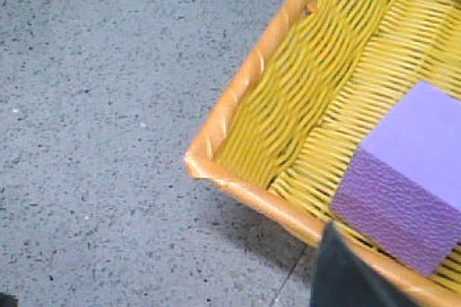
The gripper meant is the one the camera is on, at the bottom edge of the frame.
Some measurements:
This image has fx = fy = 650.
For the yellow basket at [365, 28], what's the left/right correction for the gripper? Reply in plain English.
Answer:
The TCP must translate sideways to align with the yellow basket at [365, 28], by 14.0 centimeters right.
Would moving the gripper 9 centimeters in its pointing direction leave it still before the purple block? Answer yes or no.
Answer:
Yes.
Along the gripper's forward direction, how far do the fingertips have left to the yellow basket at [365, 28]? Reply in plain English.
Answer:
The gripper's remaining advance to be level with the yellow basket at [365, 28] is 33.0 centimeters.
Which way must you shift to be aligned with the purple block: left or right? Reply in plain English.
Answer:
In the photo, the purple block is found to the right of the gripper.
